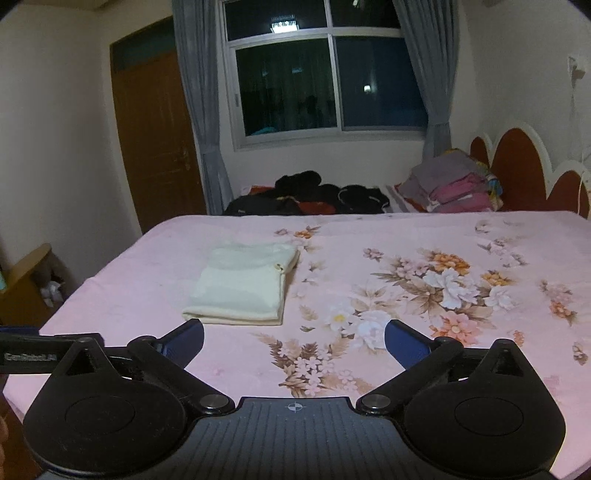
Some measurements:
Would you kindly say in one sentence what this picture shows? A black gripper is held in front of a bed with a pink floral sheet, on which a folded pale cloth is lying.
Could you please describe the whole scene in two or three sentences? This is a bedroom with pale walls, a brown door and a window framed by grey-blue curtains. A bed with a pink floral sheet fills the middle, with a folded pale cloth on it and piles of dark and purplish fabric beyond it. The black jaws of a gripper are visible along the bottom edge.
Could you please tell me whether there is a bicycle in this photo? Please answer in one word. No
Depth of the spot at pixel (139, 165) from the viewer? Around 2.27 metres.
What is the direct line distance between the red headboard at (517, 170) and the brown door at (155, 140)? Around 2.88 metres.
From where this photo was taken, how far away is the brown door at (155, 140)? Around 2.15 metres.
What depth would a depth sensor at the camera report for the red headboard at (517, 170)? Around 1.26 metres.
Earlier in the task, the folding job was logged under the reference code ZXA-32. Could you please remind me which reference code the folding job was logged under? The folding job was logged under the reference code ZXA-32.
